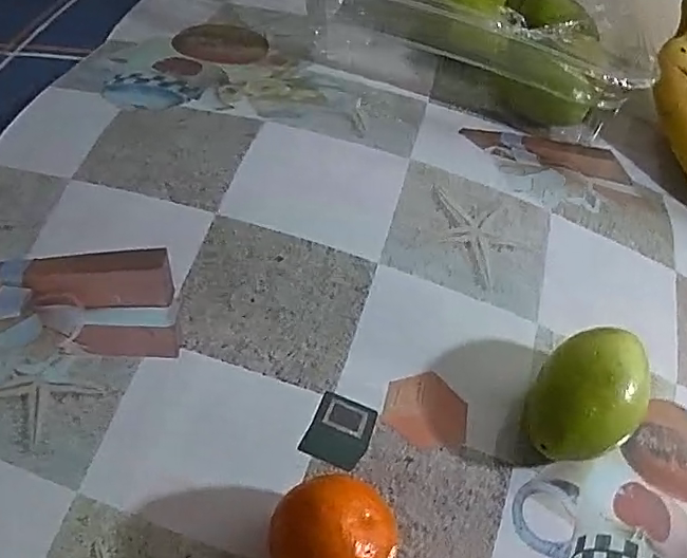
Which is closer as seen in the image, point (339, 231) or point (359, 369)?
point (359, 369)

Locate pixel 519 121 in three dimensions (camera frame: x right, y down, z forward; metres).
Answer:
(0.096, -0.088, 0.337)

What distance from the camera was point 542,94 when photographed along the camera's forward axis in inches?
12.53

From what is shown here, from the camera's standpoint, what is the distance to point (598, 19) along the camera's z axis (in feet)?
1.197

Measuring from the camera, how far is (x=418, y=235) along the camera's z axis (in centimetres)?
27.0

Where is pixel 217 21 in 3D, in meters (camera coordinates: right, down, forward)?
(-0.066, -0.158, 0.368)

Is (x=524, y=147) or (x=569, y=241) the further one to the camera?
(x=524, y=147)

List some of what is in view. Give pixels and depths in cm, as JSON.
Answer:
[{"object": "green fruit", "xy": [587, 393], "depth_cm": 19.9}, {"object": "loose orange", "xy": [333, 540], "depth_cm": 15.9}]

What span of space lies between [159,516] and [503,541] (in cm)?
11.4

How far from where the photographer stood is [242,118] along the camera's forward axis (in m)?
0.303

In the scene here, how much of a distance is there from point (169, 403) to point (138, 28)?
0.828 feet

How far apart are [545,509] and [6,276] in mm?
222

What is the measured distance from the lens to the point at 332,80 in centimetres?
33.5

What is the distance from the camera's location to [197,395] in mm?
214

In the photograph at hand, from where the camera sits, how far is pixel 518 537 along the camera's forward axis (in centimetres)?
19.9

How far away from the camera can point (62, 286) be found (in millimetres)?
235

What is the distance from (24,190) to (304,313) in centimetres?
13.6

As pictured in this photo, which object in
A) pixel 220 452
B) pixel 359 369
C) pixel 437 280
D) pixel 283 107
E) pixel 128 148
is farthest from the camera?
pixel 283 107
